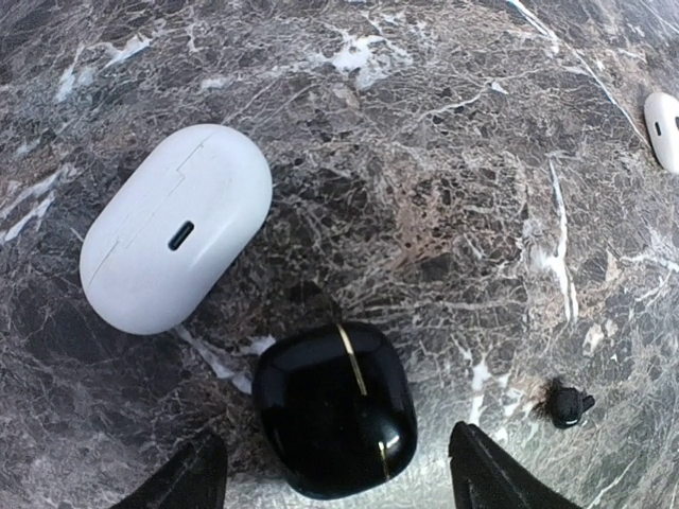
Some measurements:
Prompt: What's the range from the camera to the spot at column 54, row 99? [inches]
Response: About 4.1 in.

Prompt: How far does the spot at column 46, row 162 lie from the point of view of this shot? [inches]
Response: About 4.1 in.

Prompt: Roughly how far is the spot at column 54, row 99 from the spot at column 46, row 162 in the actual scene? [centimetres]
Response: About 2.8 cm.

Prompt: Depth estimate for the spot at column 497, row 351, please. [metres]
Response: About 0.125 m.

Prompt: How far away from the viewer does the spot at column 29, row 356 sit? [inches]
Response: About 3.8 in.

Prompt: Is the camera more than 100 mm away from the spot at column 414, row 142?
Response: Yes.

